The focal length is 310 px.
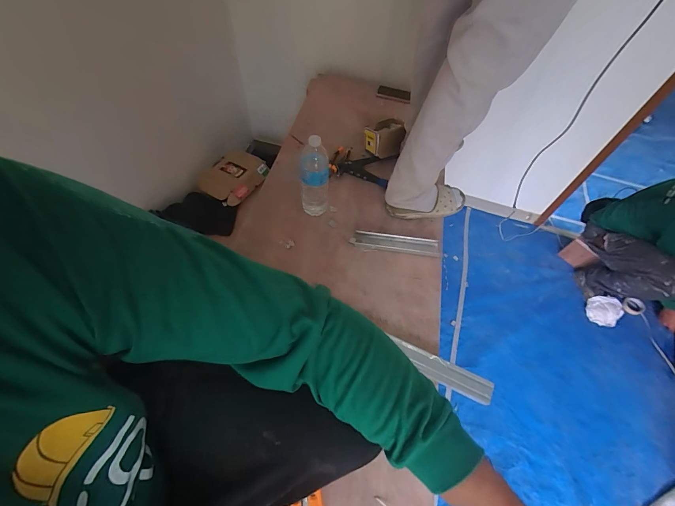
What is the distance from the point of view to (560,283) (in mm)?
1620

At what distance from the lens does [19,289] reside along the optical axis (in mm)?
152

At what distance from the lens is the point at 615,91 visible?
1.18 metres

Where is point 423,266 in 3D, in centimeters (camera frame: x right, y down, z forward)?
(24.5, 3.9, 87.6)

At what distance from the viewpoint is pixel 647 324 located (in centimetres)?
153.3

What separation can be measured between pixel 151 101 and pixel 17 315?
988 mm

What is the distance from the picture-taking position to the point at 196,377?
1.172ft

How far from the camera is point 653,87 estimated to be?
1138 mm

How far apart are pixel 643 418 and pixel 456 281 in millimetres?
949

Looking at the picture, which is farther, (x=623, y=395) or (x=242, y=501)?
(x=623, y=395)

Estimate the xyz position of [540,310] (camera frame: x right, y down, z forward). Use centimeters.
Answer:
(103.8, 29.2, 157.4)

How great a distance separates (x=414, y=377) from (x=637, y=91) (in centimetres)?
155.6

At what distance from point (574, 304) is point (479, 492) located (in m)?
1.72

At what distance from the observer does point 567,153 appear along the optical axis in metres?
1.44

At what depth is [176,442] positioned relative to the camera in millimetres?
347

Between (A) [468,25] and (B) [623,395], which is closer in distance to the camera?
(A) [468,25]

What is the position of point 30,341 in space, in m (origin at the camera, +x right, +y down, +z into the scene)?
(-0.160, 0.046, 0.160)

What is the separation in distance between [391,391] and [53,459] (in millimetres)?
241

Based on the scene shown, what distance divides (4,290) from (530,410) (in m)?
1.70

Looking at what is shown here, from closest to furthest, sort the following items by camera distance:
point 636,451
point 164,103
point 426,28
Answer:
point 426,28 < point 164,103 < point 636,451

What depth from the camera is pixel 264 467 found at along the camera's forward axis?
12.61 inches

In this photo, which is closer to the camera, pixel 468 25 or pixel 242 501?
pixel 242 501

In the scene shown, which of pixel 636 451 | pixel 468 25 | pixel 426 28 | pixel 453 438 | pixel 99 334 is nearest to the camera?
pixel 99 334
